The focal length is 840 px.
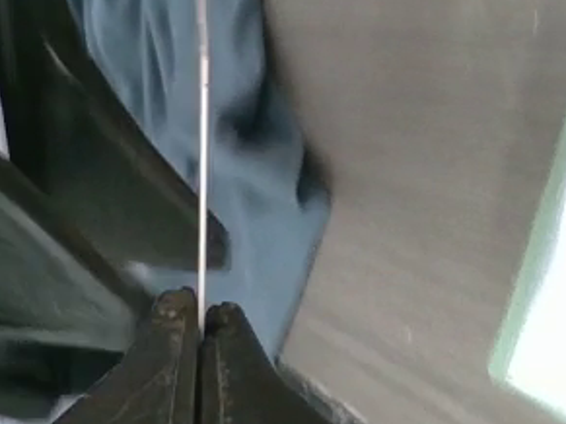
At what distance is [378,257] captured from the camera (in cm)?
35.6

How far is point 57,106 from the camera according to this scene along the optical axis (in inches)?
9.26

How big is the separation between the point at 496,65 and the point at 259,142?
0.436 feet

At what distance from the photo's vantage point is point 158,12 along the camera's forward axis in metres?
0.46

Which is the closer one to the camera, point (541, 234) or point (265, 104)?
point (541, 234)

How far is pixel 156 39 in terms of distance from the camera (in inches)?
18.20

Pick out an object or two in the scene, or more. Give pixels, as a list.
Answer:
- thin card (203, 166)

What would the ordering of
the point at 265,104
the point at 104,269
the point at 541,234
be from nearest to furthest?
the point at 104,269, the point at 541,234, the point at 265,104

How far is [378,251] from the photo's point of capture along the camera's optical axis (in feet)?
1.17

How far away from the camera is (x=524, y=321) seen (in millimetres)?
289

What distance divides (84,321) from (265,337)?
230mm

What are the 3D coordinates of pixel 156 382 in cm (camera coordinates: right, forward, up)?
(-1.5, 10.0, -2.0)

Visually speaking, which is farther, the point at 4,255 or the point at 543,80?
the point at 543,80

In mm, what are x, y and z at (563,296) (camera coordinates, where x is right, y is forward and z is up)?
(88, 274, -27)

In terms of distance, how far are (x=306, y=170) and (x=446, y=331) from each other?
114mm

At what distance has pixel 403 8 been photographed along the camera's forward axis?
0.35 meters

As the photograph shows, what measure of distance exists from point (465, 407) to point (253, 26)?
8.46 inches

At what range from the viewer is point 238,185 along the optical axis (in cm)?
42.3
